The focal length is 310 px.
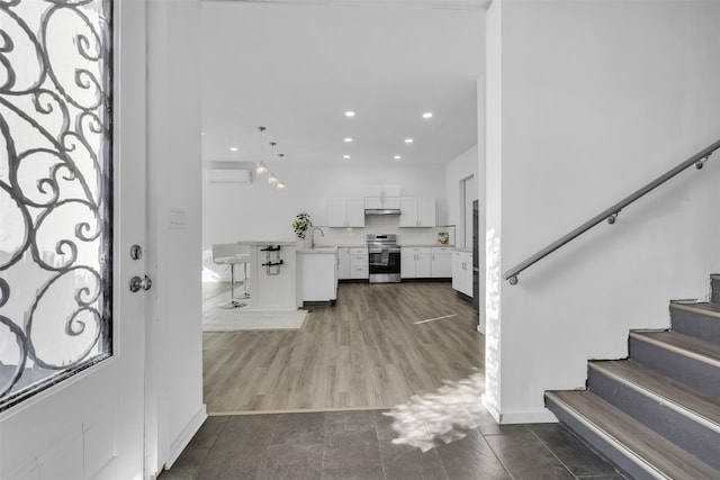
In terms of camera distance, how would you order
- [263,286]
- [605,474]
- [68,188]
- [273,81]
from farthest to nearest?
1. [263,286]
2. [273,81]
3. [605,474]
4. [68,188]

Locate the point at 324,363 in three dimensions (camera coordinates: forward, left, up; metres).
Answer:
(2.67, 0.30, -1.05)

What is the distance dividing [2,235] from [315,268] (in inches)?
157

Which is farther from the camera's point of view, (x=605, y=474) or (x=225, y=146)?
(x=225, y=146)

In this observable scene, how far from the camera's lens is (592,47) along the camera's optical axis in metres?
1.86

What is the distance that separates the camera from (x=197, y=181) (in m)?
1.80

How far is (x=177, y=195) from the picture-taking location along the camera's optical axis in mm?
1555

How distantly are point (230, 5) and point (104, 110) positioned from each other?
1.63 metres

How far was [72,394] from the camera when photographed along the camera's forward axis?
101 cm

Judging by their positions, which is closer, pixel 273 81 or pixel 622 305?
pixel 622 305

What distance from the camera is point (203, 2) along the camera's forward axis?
219cm

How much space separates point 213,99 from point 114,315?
3.49 meters

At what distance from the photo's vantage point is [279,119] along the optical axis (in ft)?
15.1

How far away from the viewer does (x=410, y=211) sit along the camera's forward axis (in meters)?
7.48

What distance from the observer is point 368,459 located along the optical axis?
152 cm

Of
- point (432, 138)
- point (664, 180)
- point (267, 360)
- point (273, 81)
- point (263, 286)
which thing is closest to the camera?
point (664, 180)

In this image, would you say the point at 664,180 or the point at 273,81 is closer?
the point at 664,180

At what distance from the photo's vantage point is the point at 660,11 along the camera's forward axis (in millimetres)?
1867

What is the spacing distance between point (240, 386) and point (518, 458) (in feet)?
5.89

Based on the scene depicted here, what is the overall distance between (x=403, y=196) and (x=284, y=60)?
198 inches

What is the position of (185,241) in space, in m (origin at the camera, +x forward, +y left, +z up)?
(1.63, 0.91, -0.01)

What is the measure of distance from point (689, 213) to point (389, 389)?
7.12 ft

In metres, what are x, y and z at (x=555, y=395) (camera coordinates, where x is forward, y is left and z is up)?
(1.79, -1.12, -0.89)
